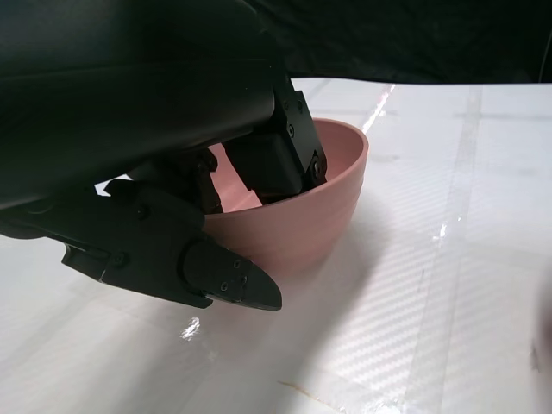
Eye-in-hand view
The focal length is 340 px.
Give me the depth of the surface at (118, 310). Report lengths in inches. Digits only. 7.2
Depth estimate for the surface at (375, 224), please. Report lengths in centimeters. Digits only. 20.7
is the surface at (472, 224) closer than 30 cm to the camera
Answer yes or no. Yes
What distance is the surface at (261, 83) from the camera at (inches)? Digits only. 3.4
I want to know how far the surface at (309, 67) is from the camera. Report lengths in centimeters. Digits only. 79.3
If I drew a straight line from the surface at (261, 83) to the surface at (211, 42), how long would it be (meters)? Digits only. 0.017
